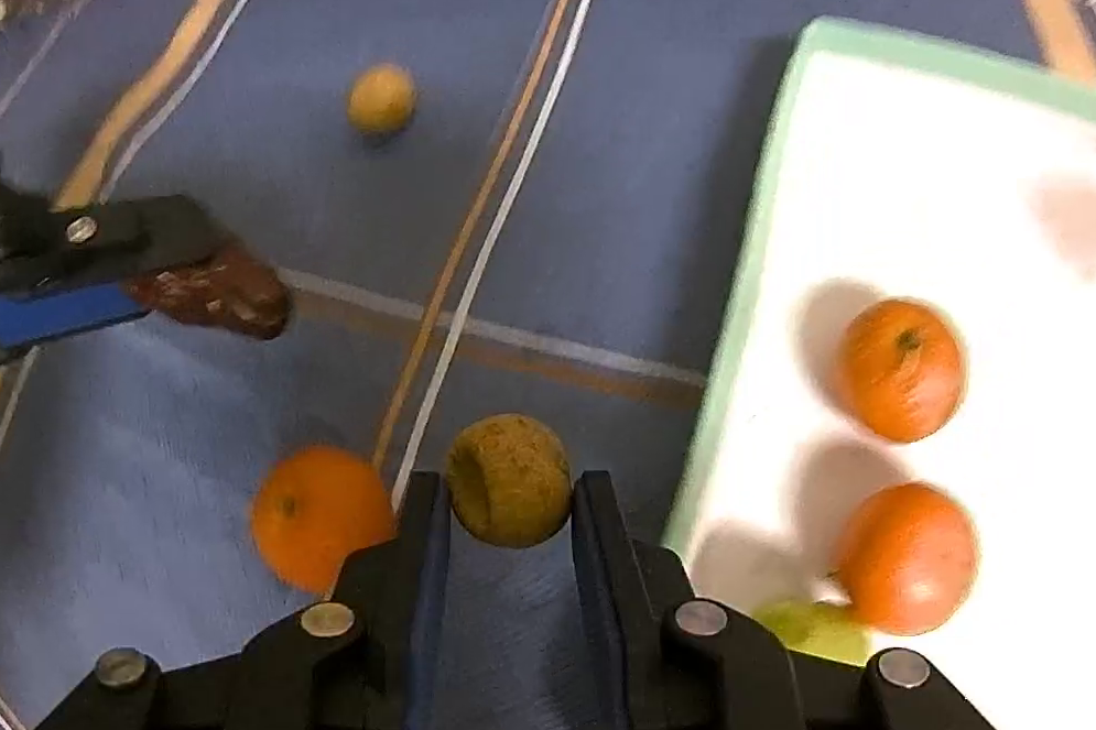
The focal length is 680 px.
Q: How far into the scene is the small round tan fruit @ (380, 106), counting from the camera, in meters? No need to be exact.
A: Approximately 0.24 m.
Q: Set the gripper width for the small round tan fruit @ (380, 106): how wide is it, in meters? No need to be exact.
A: Approximately 0.03 m.
